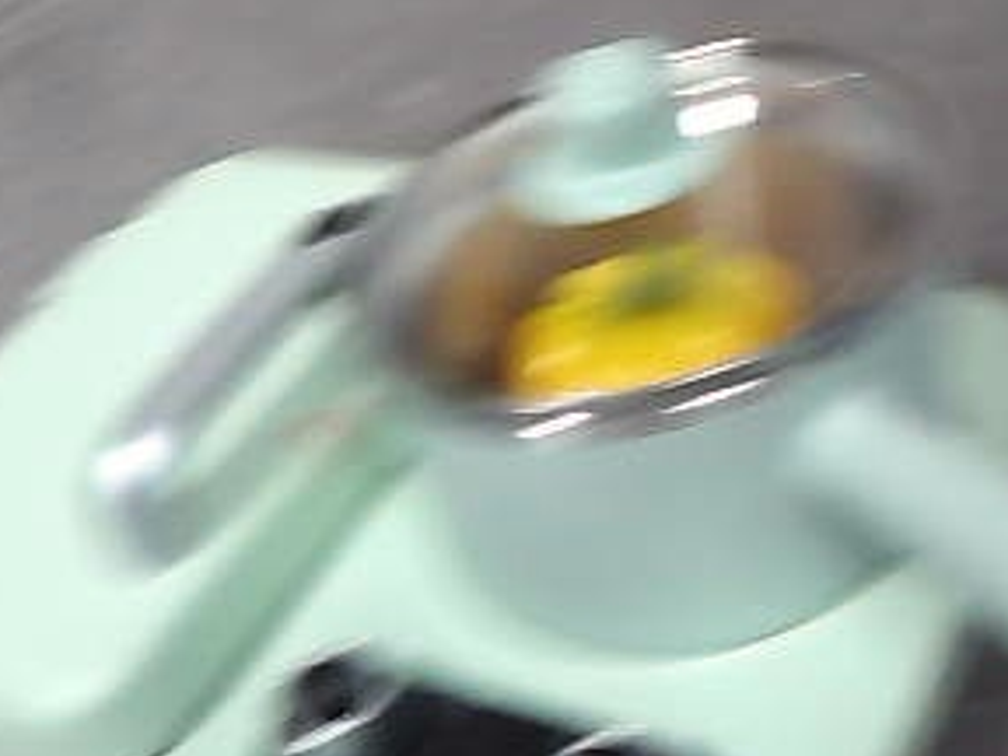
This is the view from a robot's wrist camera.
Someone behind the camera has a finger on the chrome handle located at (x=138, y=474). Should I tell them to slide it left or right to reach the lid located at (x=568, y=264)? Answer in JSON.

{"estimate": "right"}

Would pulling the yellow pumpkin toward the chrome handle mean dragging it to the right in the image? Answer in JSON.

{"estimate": "no"}

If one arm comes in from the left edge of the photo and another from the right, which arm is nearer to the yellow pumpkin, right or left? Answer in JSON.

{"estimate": "right"}

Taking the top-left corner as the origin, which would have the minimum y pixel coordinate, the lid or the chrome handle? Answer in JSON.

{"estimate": "the lid"}

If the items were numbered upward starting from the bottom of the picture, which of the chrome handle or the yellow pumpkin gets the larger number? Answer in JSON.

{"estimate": "the yellow pumpkin"}

